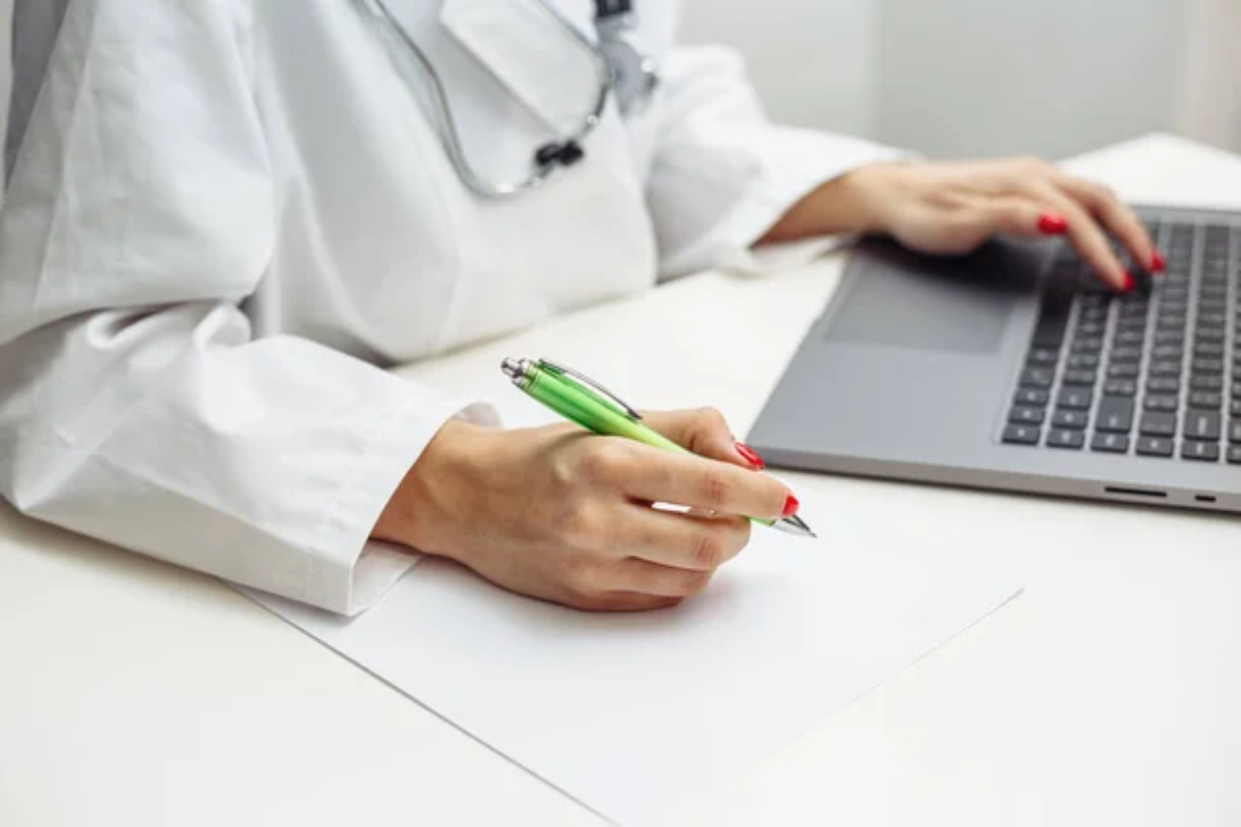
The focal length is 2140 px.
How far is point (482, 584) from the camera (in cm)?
82.1
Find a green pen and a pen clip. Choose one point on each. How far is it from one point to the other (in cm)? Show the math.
Green pen: at (604, 414), depth ~ 79.0 cm
Pen clip: at (590, 385), depth ~ 79.6 cm
Gap in the image plane ~ 1.2 cm
Depth gap = 79.6 - 79.0 = 0.6 cm
Straight-line distance = sqrt(gap in the image plane**2 + depth gap**2) = sqrt(1.2**2 + 0.6**2) = 1.3 cm
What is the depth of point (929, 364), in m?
0.968
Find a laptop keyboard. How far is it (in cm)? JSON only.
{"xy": [1140, 356], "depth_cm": 94.9}
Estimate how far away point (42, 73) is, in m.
0.863
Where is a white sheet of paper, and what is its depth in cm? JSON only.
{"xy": [667, 662], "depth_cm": 76.4}
